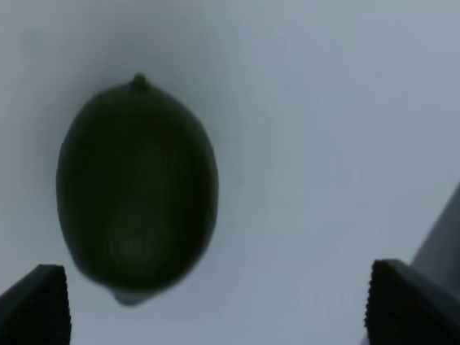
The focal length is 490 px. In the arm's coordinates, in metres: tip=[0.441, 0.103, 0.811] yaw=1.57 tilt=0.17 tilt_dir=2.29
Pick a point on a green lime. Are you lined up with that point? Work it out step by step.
Green lime: pixel (136, 193)
Spot straight below the gripper: (198, 217)
Gap right in the image ≈ -0.019 m
Gap up in the image ≈ 0.011 m
Image right, in the arm's axes = (cos(yaw), sin(yaw)) = (cos(1.57), sin(1.57)) = (0.001, 1.000)
Image up, in the arm's axes = (-sin(yaw), cos(yaw)) = (-1.000, 0.001)
Move = gap right · image right + gap up · image up = -0.019 · (0.001, 1.000) + 0.011 · (-1.000, 0.001) = (-0.011, -0.019) m
New position = tip + move = (0.441, 0.103) + (-0.011, -0.019) = (0.430, 0.084) m
Length of the move = √((-0.011)² + (-0.019)²) = 0.022 m
Lined up (within 0.02 m)? 0.022 ≥ 0.02, so no
